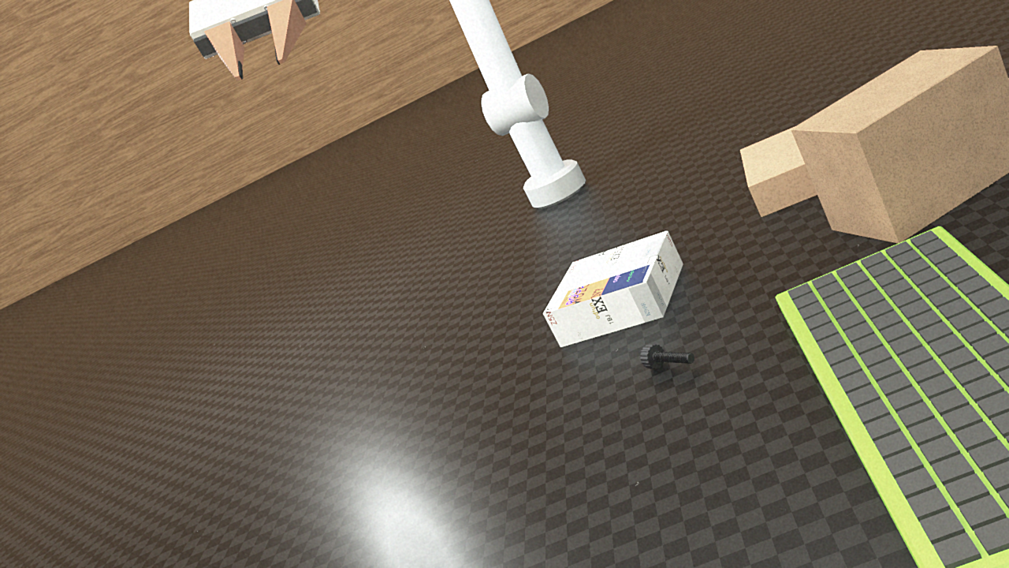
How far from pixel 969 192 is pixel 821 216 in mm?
137

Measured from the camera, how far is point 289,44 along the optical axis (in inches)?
36.82

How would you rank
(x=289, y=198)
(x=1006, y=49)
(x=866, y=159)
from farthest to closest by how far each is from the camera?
1. (x=289, y=198)
2. (x=1006, y=49)
3. (x=866, y=159)

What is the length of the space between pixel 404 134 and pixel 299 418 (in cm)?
168.5

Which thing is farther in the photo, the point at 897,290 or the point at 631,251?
the point at 631,251

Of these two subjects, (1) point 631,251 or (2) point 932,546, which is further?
(1) point 631,251

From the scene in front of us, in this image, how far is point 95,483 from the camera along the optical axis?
1228 millimetres

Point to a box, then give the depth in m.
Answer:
(615, 290), 0.882 m

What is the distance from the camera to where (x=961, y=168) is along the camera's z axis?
2.616 ft

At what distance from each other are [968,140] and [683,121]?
0.664 metres

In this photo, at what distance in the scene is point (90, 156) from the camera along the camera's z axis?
340.8cm

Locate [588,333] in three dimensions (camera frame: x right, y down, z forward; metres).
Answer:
(0.075, 0.044, 0.910)

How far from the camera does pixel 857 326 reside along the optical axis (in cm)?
67.7

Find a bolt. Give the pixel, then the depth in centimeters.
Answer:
[659,356], 78.9 centimeters

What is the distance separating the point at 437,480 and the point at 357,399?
0.272 meters

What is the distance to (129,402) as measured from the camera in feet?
4.948

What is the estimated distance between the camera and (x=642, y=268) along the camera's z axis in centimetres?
89.7

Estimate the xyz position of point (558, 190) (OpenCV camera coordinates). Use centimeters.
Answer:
(7.2, -12.4, 135.8)

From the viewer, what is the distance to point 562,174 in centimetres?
135.6
